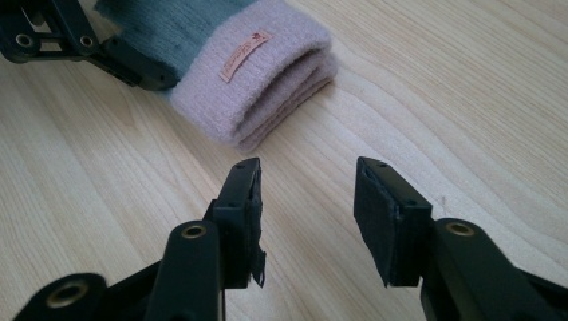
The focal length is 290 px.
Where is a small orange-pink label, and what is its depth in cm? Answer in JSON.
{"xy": [259, 36], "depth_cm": 14.5}
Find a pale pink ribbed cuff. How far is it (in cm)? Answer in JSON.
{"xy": [237, 109], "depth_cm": 14.2}
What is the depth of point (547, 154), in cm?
15.2
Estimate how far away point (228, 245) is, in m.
0.072
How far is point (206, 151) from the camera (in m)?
0.171
